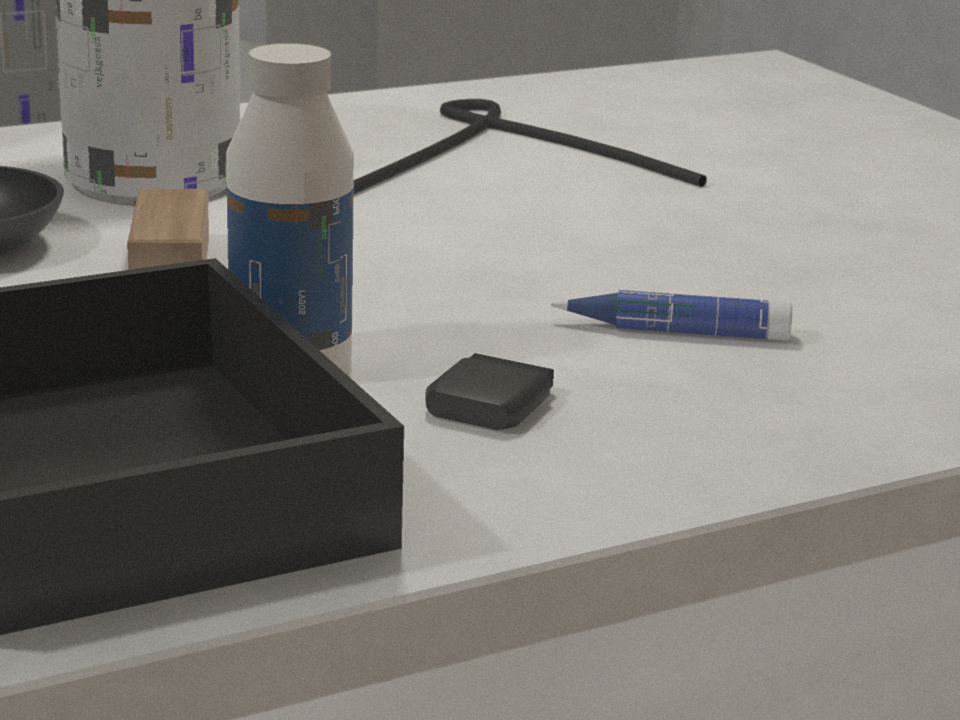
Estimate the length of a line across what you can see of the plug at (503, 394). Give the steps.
Real size ~ 4.0 cm
Opposite edges: (435, 381), (541, 402)
Apparent size = sqrt((541 - 435)**2 + (402 - 381)**2) = 108 px
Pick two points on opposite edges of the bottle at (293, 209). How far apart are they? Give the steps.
Real size ~ 4.7 cm
Opposite edges: (227, 209), (353, 209)
Apparent size = 353 - 227 = 126 px
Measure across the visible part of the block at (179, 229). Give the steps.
Real size ~ 3.3 cm
Opposite edges: (130, 229), (208, 229)
Apparent size = 208 - 130 = 78 px
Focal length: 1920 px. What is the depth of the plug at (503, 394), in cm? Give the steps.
Depth = focal length * real size / apparent size = 1920 * 4.0 / 108 = 71.1 cm
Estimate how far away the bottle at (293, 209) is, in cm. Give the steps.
Depth = focal length * real size / apparent size = 1920 * 4.7 / 126 = 71.6 cm
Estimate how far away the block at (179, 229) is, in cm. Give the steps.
Depth = focal length * real size / apparent size = 1920 * 3.3 / 78 = 81.2 cm
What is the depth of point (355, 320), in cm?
80.7
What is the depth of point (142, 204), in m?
0.857
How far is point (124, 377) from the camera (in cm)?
73.6
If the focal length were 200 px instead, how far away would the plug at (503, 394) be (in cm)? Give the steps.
Depth = focal length * real size / apparent size = 200 * 4.0 / 108 = 7.4 cm
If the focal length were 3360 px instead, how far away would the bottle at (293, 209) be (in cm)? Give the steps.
Depth = focal length * real size / apparent size = 3360 * 4.7 / 126 = 125.3 cm
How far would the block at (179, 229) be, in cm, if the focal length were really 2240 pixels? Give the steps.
Depth = focal length * real size / apparent size = 2240 * 3.3 / 78 = 94.8 cm
